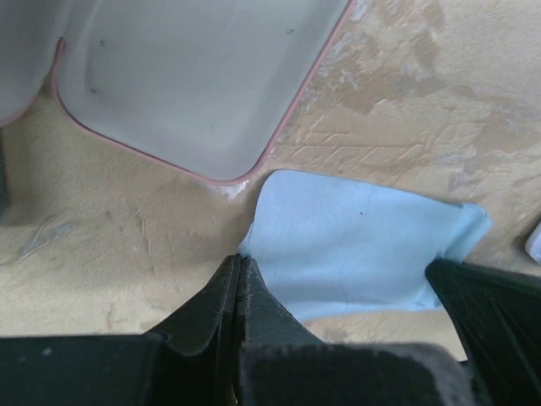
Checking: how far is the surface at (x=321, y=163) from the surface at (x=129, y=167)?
7.5 cm
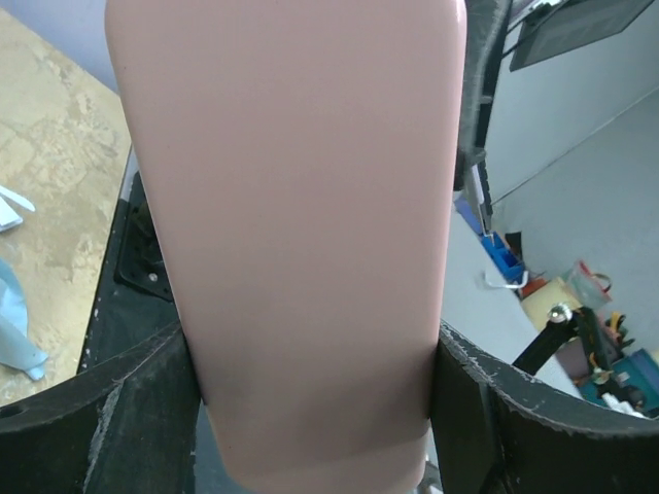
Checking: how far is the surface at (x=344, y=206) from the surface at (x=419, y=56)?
3.5 cm
